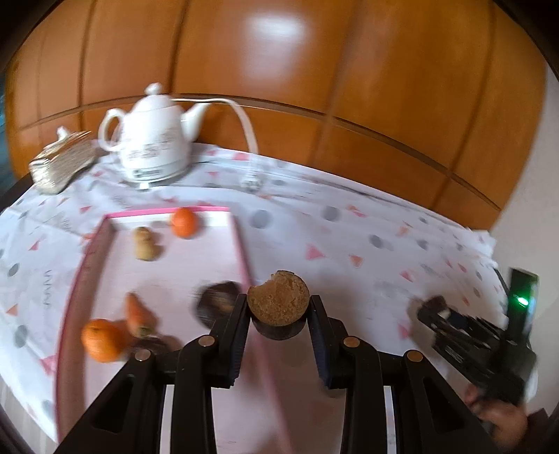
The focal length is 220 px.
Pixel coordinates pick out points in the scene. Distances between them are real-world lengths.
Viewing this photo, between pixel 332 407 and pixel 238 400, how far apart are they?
3.31 inches

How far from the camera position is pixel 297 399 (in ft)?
0.49

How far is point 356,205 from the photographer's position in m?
0.44

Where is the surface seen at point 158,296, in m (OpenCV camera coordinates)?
(-0.122, 0.055, 0.193)

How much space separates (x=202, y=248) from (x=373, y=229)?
0.983ft

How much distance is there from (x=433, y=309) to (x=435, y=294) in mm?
136

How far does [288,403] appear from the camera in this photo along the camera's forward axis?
14.5cm

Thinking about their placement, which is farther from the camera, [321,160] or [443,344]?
[321,160]

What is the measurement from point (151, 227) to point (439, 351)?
0.37 m

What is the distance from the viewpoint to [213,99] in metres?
0.37

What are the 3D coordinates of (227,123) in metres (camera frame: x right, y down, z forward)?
(-0.114, -0.272, 0.425)

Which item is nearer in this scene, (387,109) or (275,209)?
(275,209)

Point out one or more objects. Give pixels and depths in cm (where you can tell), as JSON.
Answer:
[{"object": "kettle", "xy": [150, 140], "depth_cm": 28.8}, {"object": "pink tray", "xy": [241, 244]}, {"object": "brown chunk", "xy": [278, 301], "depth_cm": 10.5}, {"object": "carrot", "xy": [137, 313], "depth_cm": 15.8}]

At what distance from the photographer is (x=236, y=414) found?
12.9 centimetres

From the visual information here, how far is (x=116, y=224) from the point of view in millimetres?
238

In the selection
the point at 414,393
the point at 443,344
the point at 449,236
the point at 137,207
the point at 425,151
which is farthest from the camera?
the point at 449,236

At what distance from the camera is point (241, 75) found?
0.35m

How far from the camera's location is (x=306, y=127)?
0.42 metres
